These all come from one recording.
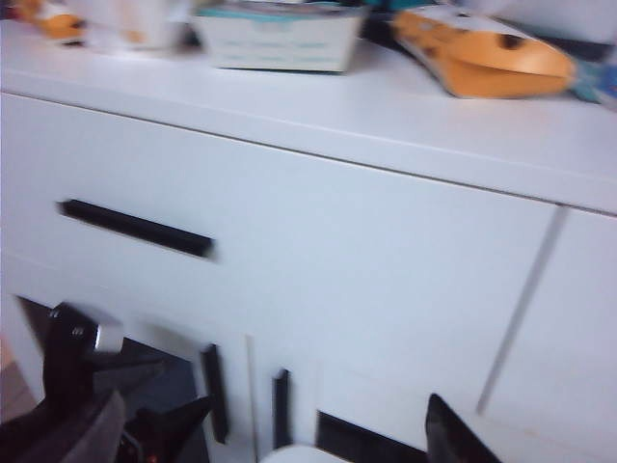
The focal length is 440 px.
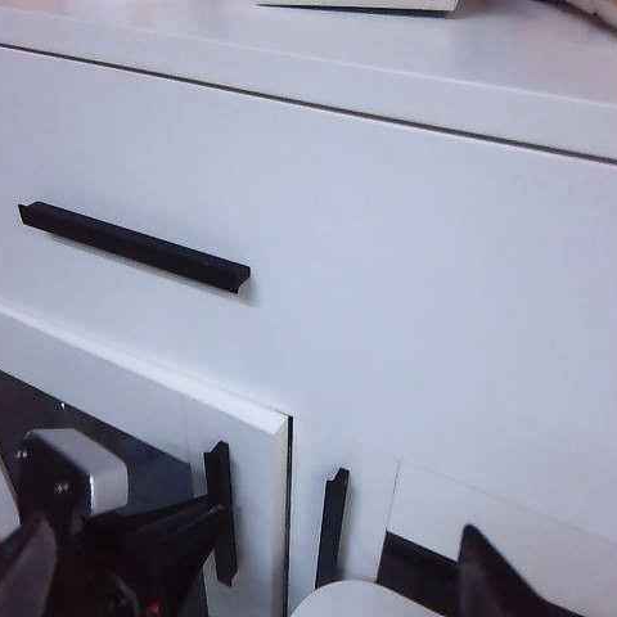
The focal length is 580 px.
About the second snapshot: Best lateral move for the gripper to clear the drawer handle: right.
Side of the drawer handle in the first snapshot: left.
